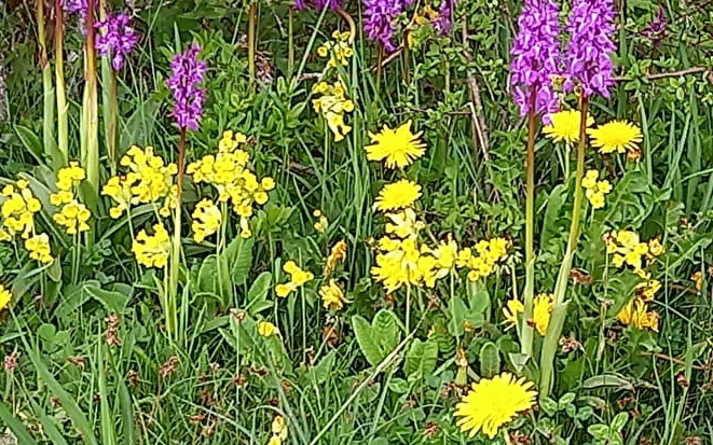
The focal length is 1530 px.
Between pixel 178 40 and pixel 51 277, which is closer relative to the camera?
pixel 51 277

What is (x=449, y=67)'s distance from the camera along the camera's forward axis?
281 centimetres

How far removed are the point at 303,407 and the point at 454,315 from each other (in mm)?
271

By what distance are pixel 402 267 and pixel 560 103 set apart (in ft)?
1.31

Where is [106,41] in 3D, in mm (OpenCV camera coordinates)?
(-436, -317, 2712)

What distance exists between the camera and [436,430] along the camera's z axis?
7.03ft

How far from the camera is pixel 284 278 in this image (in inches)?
101

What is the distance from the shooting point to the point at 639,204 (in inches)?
99.7

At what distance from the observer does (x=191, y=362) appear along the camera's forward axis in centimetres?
240

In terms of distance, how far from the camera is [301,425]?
7.26 feet

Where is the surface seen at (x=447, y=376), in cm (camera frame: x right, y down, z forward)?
(14, 23, 229)

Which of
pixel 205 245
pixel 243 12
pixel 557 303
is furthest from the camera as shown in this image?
pixel 243 12

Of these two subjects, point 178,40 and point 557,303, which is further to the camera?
point 178,40

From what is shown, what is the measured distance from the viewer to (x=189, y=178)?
103 inches

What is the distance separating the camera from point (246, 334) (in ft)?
7.70

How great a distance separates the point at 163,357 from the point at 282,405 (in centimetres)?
26

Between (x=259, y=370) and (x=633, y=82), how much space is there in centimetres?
89

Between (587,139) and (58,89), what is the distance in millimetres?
915

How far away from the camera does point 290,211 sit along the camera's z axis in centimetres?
261

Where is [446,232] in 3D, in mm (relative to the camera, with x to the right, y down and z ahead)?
(154, 17, 2630)

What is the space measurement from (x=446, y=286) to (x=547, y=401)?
0.38m

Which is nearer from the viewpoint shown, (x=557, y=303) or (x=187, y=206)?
(x=557, y=303)

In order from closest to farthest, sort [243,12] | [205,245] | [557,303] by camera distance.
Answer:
[557,303] < [205,245] < [243,12]
